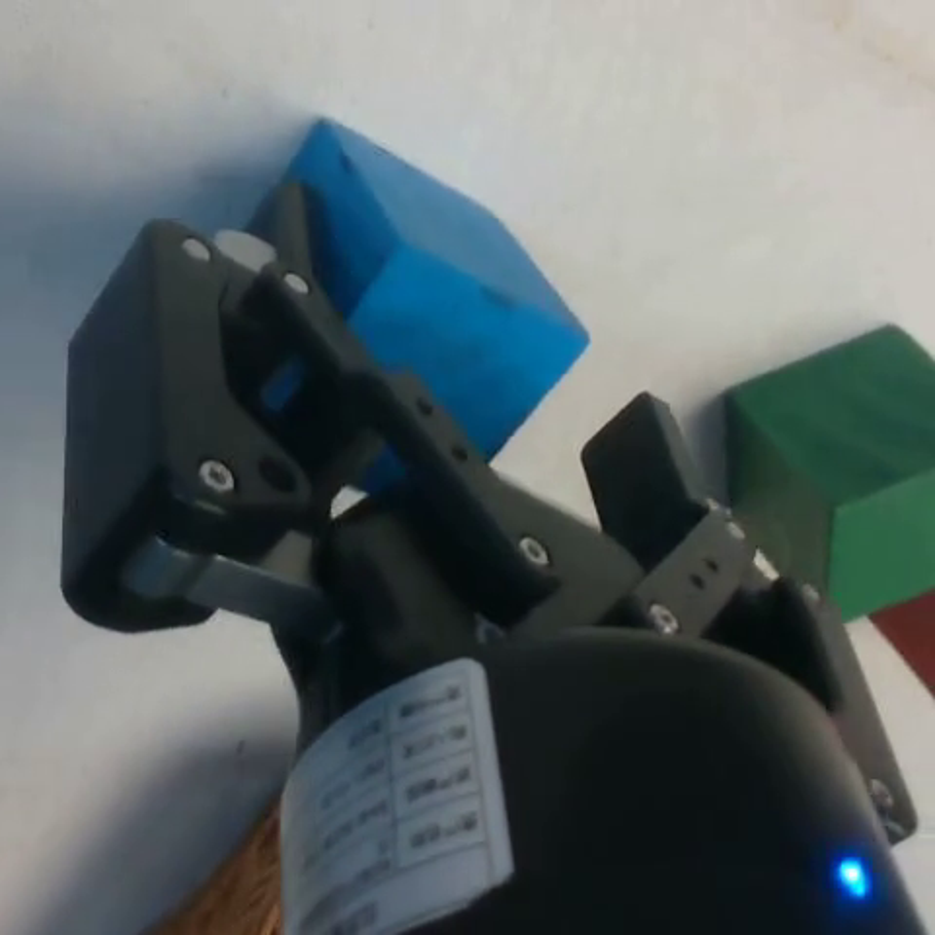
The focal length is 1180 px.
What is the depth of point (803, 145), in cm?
27.2
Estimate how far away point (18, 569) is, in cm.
28.9
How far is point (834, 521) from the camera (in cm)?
28.6
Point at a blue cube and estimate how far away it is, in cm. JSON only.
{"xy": [439, 293], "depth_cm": 20.6}
